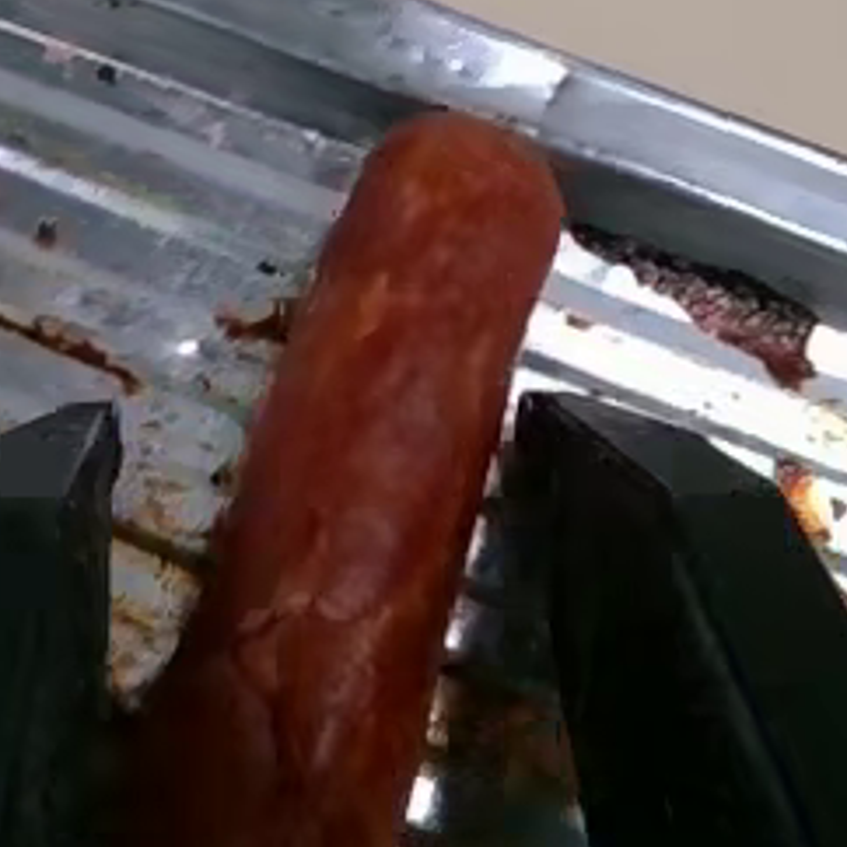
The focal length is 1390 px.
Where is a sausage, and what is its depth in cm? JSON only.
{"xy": [274, 740], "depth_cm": 8.3}
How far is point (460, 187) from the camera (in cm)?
10.6
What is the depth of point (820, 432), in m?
0.12
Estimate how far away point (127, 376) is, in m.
0.12
